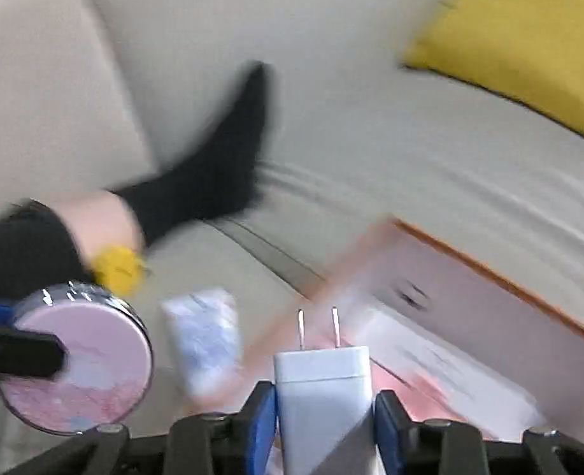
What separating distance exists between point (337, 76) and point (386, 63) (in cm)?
12.5

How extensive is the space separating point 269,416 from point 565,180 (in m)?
0.556

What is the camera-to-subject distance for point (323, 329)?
0.324 m

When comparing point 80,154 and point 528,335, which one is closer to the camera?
point 528,335

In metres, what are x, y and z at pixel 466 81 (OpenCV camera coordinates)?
(0.286, -0.267, 0.722)

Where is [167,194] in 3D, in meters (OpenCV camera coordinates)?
(-0.130, -0.046, 0.477)

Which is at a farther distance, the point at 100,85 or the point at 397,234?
the point at 100,85

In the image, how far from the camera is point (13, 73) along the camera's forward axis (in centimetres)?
38.8

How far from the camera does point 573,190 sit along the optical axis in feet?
1.674

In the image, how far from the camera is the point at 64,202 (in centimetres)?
42.2

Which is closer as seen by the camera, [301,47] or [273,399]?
[273,399]

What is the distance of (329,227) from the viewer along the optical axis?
1.539 feet

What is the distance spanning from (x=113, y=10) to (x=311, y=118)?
316 millimetres

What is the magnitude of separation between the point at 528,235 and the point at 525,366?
0.653 feet

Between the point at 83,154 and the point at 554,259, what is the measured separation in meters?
0.502

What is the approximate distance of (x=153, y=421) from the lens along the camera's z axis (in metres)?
0.326

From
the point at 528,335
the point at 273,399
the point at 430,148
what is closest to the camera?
the point at 273,399

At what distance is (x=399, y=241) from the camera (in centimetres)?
32.4

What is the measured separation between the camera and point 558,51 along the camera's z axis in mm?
629

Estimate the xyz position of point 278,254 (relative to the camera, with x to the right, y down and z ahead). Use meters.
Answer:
(-0.013, 0.016, 0.457)

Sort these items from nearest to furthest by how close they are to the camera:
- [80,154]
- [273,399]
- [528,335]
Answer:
[273,399] → [528,335] → [80,154]

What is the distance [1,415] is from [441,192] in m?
0.490

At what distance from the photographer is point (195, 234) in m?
0.496
